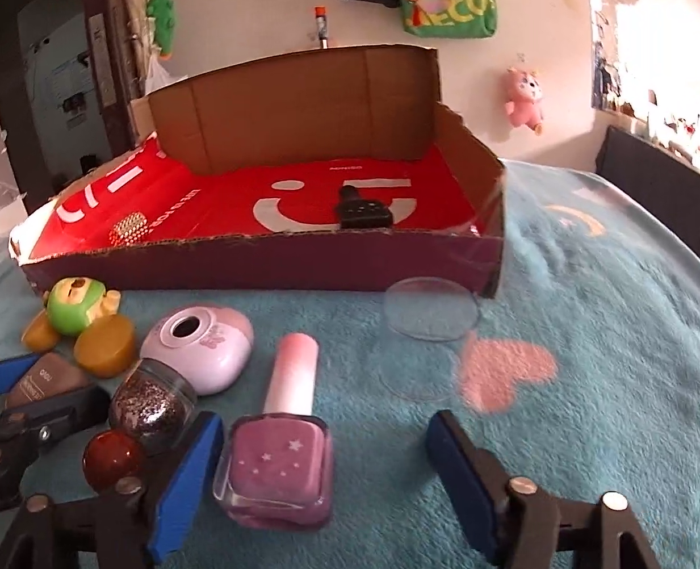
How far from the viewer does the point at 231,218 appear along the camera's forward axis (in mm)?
273

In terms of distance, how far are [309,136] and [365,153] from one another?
67mm

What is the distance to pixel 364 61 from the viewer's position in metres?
0.320

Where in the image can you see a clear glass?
[428,329]

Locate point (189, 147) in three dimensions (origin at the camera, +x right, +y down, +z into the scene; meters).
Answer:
(-0.201, -0.183, 0.391)

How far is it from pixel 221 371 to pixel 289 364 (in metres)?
0.028

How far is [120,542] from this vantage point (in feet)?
0.139

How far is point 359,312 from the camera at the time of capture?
17.2cm

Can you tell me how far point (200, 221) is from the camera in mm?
278

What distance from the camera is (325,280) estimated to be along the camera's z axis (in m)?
0.181

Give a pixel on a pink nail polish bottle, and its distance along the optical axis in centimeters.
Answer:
[278, 465], 8.6 centimeters

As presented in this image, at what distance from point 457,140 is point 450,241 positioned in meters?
0.124

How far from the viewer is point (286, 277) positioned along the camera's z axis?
0.182 m

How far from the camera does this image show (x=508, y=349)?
145 millimetres

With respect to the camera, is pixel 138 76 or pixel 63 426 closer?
pixel 63 426

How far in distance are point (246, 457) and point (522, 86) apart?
1.324 metres

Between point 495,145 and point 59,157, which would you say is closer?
point 495,145

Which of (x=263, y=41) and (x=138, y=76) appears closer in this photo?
(x=138, y=76)

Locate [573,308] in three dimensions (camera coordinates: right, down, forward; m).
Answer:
(0.125, 0.009, 0.166)
